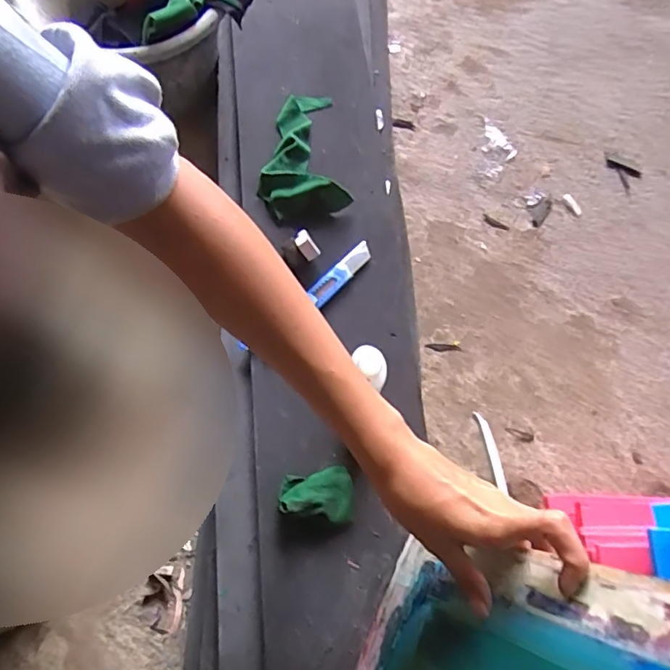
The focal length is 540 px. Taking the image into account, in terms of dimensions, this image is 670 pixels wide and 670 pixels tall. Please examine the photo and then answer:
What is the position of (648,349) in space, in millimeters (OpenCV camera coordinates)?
(341, 16, 600)

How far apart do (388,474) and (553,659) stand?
0.412 ft

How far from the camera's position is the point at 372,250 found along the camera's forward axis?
1.855 feet

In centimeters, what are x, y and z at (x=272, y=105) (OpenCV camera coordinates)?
(-7.4, -27.1, 63.2)

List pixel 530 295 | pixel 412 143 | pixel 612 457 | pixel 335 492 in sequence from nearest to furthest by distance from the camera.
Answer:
pixel 335 492 → pixel 612 457 → pixel 530 295 → pixel 412 143

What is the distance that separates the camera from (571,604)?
0.291m

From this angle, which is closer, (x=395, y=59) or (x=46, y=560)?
(x=46, y=560)

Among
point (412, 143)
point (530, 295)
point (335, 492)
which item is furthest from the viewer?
point (412, 143)

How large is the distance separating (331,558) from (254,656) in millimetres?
98

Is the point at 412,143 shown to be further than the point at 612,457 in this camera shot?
Yes

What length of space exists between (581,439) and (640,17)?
61.8 centimetres

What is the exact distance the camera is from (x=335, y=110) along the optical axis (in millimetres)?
629

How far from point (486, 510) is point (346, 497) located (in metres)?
0.165

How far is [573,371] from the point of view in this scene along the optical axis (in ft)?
1.930

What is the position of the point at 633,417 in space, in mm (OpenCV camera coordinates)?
(310, 86, 573)

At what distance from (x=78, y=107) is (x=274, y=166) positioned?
364 mm

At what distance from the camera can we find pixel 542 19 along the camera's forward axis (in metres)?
0.763

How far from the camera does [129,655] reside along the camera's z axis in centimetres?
47.5

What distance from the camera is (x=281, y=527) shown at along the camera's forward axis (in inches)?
18.15

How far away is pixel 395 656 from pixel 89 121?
1.285 feet

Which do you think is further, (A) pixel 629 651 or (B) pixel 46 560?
(B) pixel 46 560

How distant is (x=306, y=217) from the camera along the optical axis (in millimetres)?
583

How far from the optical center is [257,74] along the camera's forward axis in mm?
647
